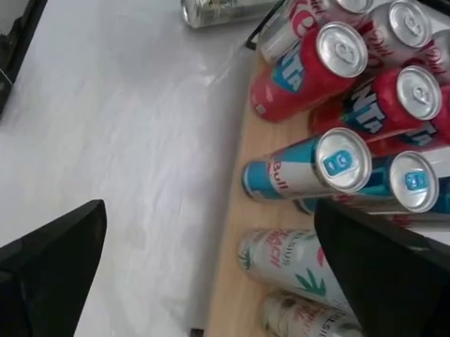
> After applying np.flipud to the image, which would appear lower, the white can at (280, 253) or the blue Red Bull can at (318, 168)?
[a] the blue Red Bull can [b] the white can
a
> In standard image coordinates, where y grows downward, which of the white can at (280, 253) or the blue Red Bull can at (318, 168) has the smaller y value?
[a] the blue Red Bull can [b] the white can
a
